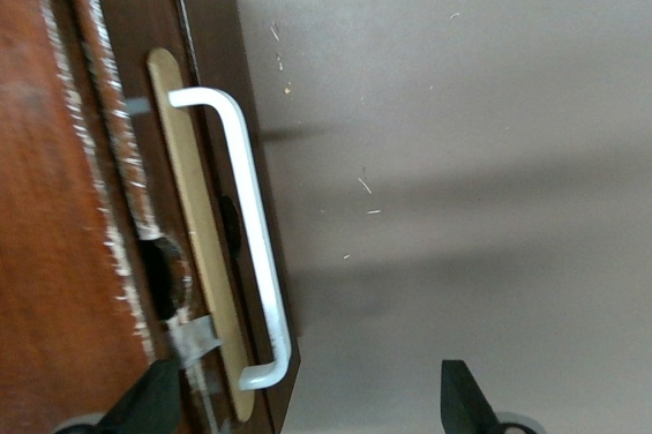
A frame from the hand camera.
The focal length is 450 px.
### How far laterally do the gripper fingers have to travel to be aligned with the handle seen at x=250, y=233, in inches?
1.4in to the left

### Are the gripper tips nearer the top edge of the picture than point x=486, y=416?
yes

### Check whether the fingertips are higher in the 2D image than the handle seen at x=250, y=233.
no

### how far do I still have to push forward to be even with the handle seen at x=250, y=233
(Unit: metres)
0.080m

